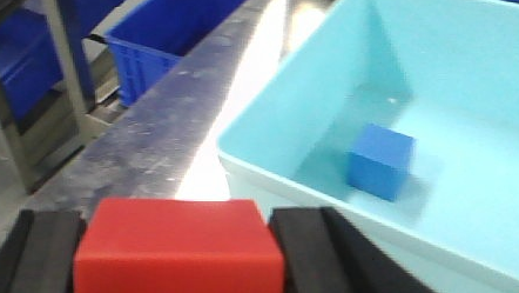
width of the small blue cube at pixel (383, 160) in scene: 4.1 centimeters
farther one between the turquoise tub at pixel (328, 87) and the small blue cube at pixel (383, 160): the turquoise tub
estimated depth of the red cube at pixel (177, 279): 9.4 centimeters
